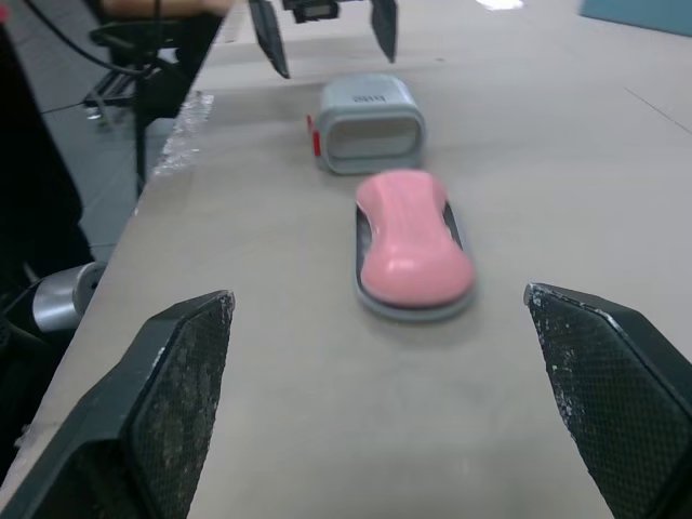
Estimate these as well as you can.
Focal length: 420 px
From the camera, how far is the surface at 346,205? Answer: 249 mm
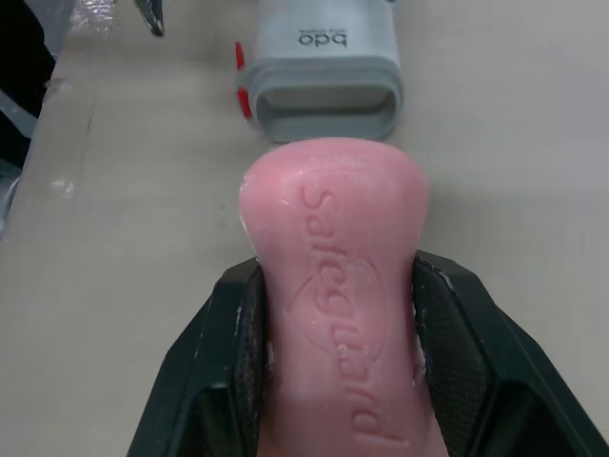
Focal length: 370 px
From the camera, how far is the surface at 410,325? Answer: 83 mm
